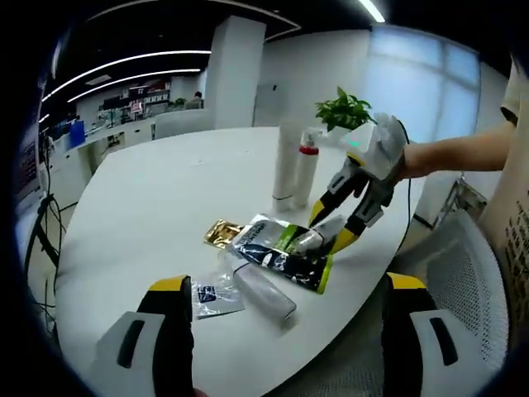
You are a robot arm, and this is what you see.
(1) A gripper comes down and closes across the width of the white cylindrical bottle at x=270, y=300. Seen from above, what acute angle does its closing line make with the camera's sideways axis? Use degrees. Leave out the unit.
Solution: 42
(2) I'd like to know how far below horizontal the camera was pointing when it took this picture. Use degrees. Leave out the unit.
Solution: 32
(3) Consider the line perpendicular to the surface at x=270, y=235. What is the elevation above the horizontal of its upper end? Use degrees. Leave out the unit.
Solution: 89
